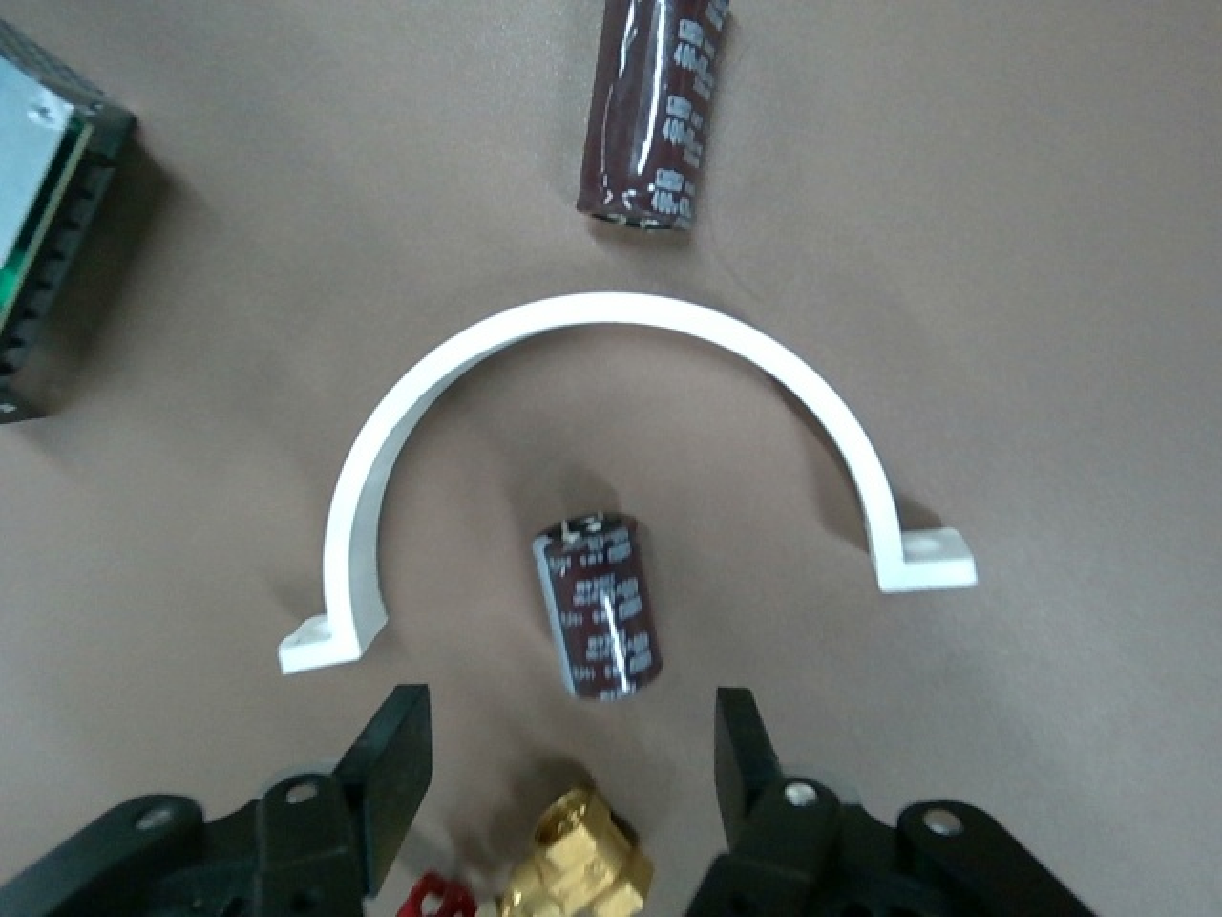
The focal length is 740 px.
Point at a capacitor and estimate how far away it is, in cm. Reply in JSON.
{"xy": [596, 608], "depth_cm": 20.2}
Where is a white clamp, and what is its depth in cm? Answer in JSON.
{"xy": [615, 310], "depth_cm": 18.9}
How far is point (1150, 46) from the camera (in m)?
0.19
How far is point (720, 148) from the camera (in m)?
0.20
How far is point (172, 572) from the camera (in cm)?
23.9
